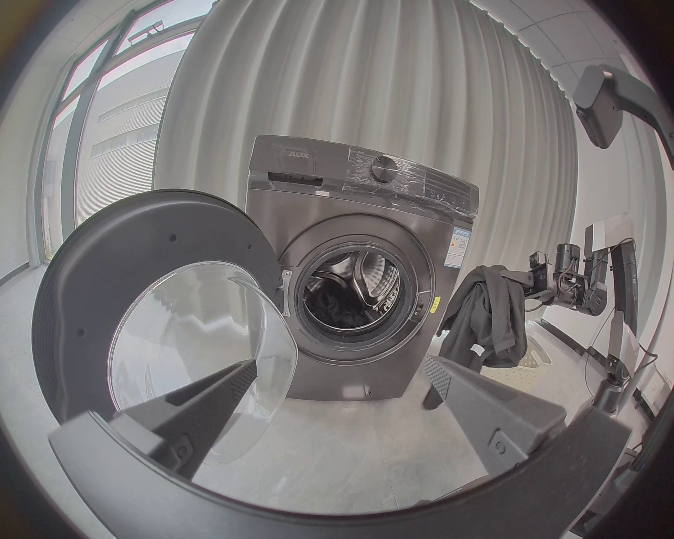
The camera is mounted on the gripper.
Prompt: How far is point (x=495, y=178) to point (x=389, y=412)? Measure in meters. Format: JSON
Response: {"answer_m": 1.377}

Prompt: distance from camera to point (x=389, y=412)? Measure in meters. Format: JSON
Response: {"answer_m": 0.594}

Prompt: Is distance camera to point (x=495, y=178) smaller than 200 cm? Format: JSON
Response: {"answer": true}

